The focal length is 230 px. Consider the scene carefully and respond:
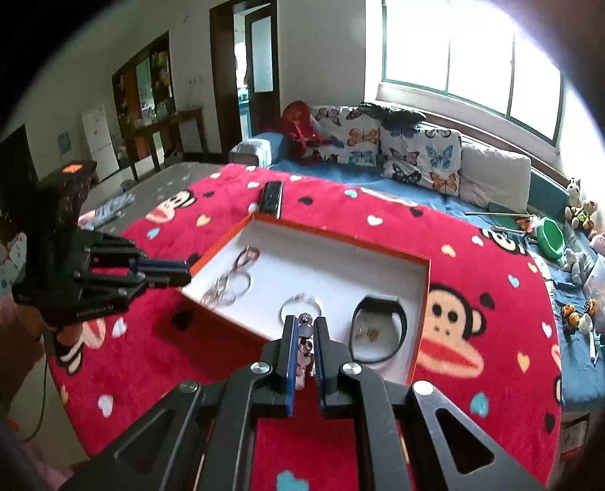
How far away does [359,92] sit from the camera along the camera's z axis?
1.43 m

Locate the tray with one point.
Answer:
[423,286]

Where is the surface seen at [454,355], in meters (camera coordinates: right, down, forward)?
(0.180, 0.112, 0.219)

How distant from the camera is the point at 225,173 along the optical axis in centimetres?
60.4

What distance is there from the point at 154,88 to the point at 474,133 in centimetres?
399.7

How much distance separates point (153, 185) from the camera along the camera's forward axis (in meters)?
0.62

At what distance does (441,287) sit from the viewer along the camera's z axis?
29.5 cm

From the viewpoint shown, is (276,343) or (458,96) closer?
(276,343)

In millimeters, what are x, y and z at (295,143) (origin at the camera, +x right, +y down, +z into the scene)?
(-54, -818, 1466)

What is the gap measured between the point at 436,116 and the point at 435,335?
1964mm

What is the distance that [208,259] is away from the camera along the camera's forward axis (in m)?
0.32

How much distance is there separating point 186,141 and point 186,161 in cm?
28.5

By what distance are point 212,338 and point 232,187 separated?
0.40m

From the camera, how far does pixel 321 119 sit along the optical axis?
4.860 feet

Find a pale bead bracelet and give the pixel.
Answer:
(305, 349)

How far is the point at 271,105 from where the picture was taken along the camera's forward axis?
2207 millimetres

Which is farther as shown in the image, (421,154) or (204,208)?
(421,154)

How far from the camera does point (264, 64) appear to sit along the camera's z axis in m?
1.93

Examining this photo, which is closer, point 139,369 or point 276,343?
point 276,343
